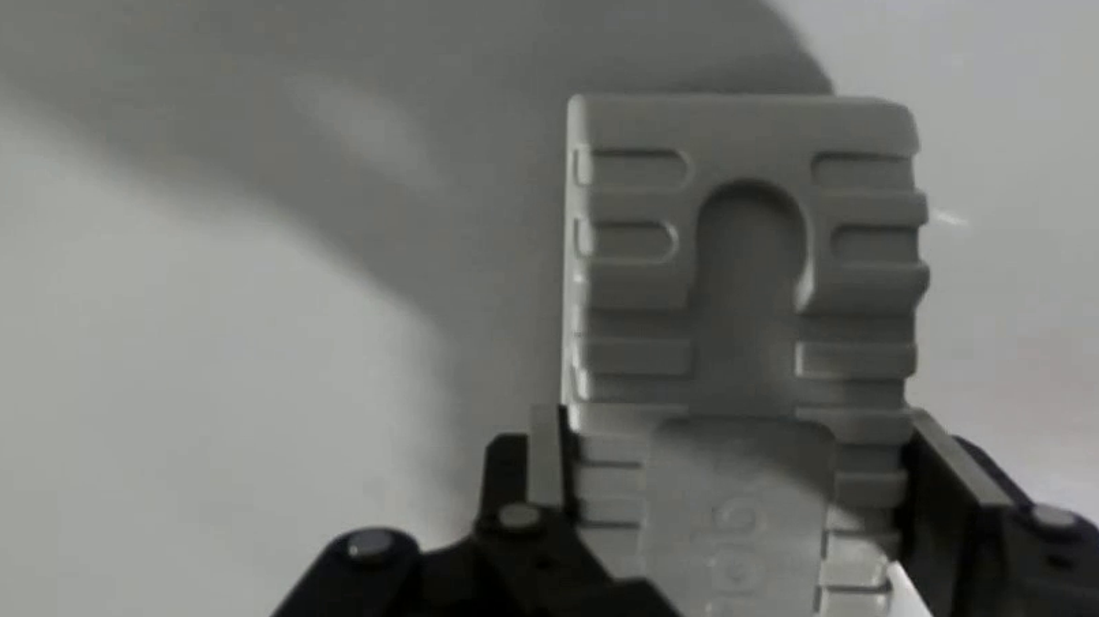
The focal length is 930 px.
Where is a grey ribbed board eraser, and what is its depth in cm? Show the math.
Position in the image: (743, 200)
Endpoints: (563, 380), (903, 388)
Size in pixels = sqrt((903 - 563)^2 + (388 - 380)^2) = 340 px
Physical size ≈ 5.4 cm
Distance from the camera = focal length * physical size / size in pixels = 930 * 5.4 / 340 = 14.8 cm
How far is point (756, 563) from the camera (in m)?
0.151
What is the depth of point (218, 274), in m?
0.189
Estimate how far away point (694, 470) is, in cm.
14.8
